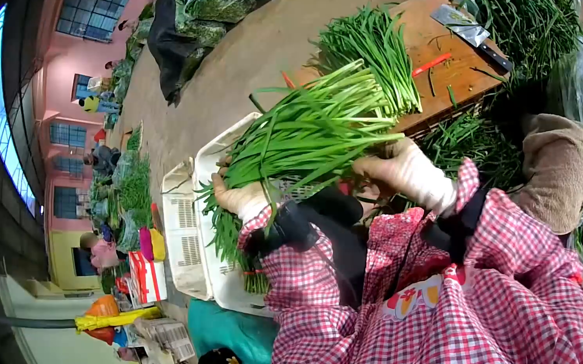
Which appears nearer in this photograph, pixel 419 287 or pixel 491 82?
pixel 419 287

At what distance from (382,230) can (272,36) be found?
127.3cm

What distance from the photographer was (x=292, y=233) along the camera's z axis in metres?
0.325

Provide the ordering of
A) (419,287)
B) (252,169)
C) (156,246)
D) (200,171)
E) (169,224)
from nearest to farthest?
(419,287)
(252,169)
(200,171)
(169,224)
(156,246)

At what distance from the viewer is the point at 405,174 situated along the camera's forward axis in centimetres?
26.3

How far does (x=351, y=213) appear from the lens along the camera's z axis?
2.164ft

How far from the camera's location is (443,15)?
0.430 metres

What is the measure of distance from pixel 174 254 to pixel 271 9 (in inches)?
62.44

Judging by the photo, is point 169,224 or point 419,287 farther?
point 169,224

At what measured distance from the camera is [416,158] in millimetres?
268

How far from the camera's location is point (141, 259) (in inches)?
73.40

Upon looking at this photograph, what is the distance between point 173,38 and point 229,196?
1.648 meters

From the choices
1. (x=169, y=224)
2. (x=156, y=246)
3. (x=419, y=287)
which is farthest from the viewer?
(x=156, y=246)

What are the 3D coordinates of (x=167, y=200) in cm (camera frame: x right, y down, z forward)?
(-70.9, 10.6, 123.7)

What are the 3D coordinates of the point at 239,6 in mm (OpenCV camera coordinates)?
(-419, -1226, 1349)

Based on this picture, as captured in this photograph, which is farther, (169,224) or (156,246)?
(156,246)

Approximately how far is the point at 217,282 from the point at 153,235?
1458 millimetres

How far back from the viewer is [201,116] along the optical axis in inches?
67.83

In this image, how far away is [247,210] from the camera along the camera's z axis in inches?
13.75

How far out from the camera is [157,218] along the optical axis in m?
2.079

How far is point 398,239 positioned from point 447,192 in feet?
0.810

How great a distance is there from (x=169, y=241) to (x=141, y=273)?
1074mm

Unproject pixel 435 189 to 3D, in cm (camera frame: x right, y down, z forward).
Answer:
(16.9, 1.0, 25.0)
